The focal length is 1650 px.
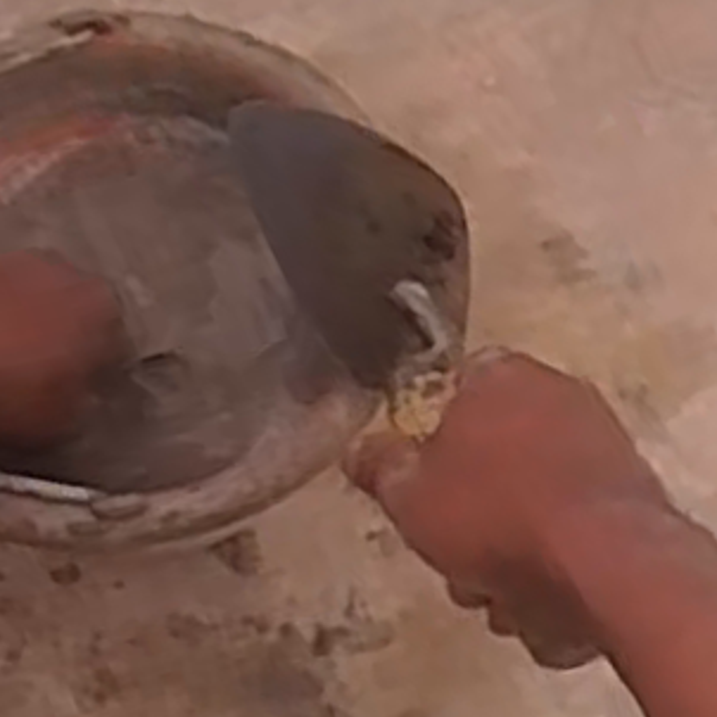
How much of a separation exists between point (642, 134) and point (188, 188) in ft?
0.935

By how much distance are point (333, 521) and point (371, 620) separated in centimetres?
5.7

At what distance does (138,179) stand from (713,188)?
1.076ft

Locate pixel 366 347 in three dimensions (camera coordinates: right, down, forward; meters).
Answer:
(0.004, -0.004, 0.684)

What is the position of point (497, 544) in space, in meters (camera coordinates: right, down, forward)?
(0.040, 0.054, 0.470)

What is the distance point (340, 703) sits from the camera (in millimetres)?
789

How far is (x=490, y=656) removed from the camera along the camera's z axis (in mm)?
793

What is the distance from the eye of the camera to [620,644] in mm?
437

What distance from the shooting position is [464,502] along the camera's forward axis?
48.3 centimetres

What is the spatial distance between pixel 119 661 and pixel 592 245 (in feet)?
1.117

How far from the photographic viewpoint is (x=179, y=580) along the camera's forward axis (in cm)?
82.3

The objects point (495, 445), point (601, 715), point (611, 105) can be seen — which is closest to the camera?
point (495, 445)

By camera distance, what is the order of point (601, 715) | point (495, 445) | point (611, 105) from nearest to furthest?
point (495, 445) → point (601, 715) → point (611, 105)

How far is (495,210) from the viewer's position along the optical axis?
0.926 meters

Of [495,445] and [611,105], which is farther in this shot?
[611,105]

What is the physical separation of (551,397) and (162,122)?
0.338 metres

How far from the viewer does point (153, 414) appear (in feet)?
2.442

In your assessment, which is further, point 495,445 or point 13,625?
point 13,625

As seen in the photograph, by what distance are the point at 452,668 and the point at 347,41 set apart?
1.246 ft

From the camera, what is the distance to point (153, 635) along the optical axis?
2.648 ft

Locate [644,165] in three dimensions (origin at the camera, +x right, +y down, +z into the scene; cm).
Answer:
(16.2, -10.9, 93.7)

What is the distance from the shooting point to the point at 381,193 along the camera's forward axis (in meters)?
0.651
